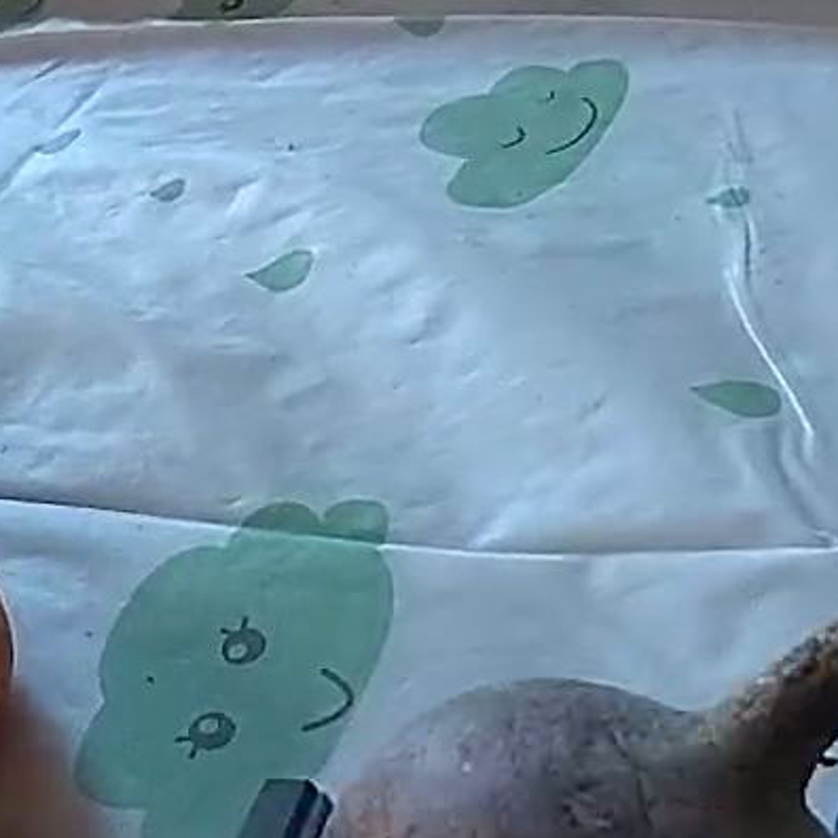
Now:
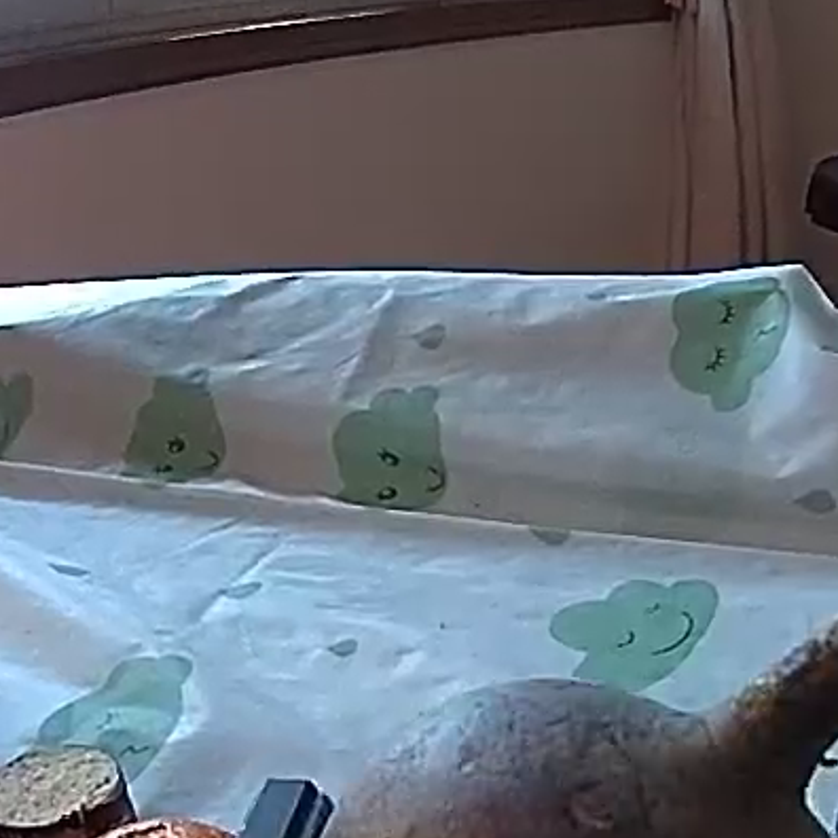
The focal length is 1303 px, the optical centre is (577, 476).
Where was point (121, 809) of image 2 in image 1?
out of view
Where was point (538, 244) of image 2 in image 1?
out of view
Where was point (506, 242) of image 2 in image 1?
out of view
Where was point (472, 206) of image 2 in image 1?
out of view
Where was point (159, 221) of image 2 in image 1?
out of view
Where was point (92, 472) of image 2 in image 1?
out of view
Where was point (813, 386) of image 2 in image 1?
out of view
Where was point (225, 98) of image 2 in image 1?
out of view
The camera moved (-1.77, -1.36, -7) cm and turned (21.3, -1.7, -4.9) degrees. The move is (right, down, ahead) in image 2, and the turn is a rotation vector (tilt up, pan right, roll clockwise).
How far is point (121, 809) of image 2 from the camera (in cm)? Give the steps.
Same point in image 1: out of view, so can't triangulate
Estimated depth ~ 25.3 cm
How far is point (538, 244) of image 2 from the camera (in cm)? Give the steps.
Same point in image 1: out of view, so can't triangulate
Estimated depth ~ 219.3 cm
